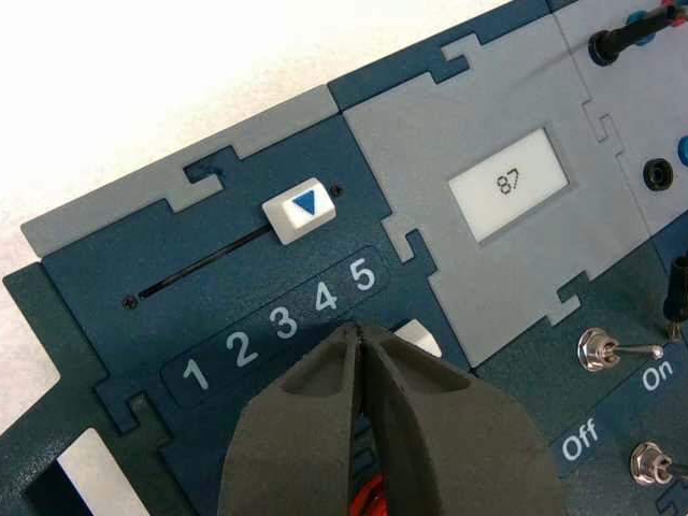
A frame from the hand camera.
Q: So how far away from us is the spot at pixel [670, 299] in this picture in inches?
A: 7.1 in or so.
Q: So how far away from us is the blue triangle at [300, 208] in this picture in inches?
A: 5.2 in or so.
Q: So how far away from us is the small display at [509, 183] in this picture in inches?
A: 6.9 in or so.
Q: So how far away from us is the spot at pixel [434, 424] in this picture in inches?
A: 3.1 in or so.
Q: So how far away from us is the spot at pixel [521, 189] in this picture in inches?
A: 6.9 in or so.
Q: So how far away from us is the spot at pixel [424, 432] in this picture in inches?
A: 3.0 in or so.
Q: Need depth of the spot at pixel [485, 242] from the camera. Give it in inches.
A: I'd say 6.7 in.
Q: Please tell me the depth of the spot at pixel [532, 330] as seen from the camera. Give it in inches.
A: I'd say 6.9 in.
